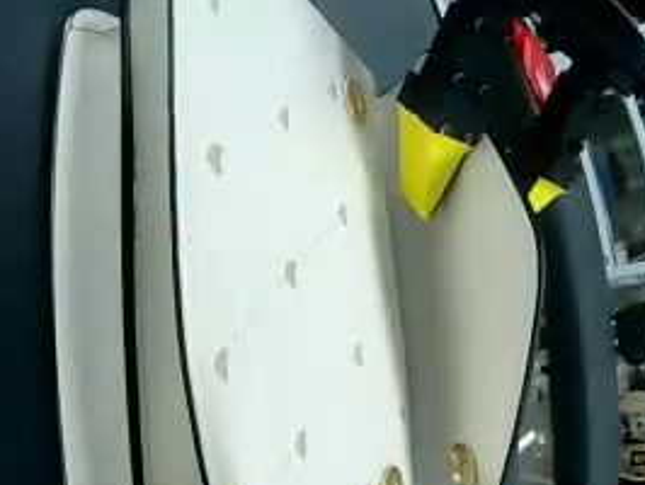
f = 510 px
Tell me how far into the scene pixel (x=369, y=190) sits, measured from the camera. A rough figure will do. 19 centimetres
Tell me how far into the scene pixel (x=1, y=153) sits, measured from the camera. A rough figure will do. 13 centimetres
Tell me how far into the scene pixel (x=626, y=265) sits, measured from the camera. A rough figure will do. 220 centimetres
